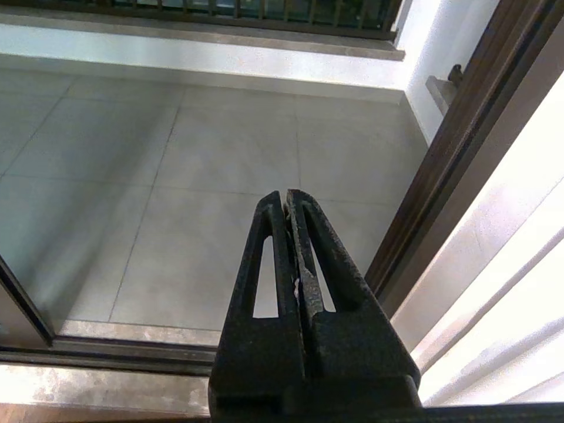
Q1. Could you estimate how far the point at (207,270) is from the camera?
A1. 1.27 meters

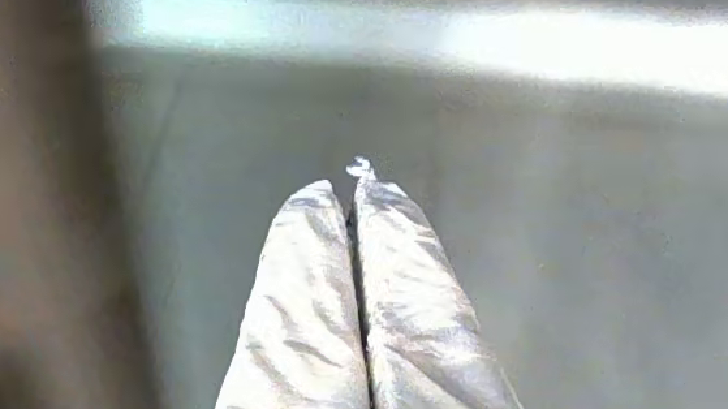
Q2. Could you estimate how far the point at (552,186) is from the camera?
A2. 1.89 meters

